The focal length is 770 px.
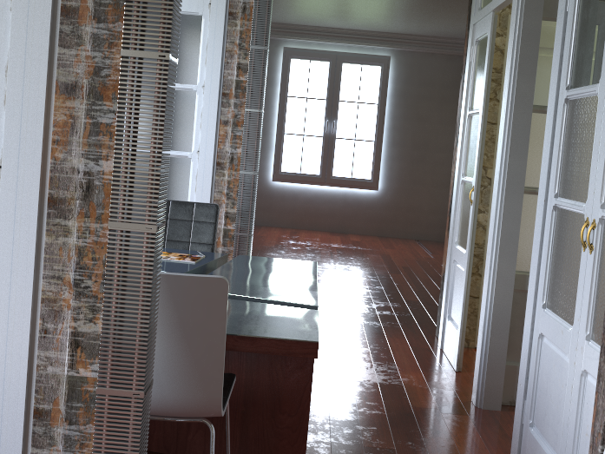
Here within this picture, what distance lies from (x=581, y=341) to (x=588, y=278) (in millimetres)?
220

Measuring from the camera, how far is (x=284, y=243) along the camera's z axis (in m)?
9.82

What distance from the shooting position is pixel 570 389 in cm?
275

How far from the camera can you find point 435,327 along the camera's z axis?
5.87 m

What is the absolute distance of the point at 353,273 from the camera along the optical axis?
798cm

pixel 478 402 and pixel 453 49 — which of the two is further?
pixel 453 49

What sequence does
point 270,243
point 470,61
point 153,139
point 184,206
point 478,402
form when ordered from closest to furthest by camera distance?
point 153,139
point 478,402
point 184,206
point 470,61
point 270,243

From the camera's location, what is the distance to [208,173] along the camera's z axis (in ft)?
16.1

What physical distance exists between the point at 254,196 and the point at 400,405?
1633 mm

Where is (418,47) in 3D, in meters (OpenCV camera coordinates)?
(1.71, -2.64, 11.16)

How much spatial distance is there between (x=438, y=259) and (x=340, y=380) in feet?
18.0

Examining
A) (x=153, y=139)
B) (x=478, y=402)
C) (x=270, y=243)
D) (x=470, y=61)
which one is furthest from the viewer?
(x=270, y=243)

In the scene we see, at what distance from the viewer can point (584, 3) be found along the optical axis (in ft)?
9.64

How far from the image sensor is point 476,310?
5.34 metres

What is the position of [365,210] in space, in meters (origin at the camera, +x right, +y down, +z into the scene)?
(0.95, -0.25, 11.52)

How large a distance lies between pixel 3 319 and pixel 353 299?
195 inches

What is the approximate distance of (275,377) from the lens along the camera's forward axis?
3.06 meters

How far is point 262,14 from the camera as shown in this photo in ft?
15.7

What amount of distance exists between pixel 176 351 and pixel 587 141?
1.66 m

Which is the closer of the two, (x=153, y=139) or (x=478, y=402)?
(x=153, y=139)

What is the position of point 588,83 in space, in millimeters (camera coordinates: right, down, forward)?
(1063, -533, 2837)

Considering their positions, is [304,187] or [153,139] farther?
[304,187]

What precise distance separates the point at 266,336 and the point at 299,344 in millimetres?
111
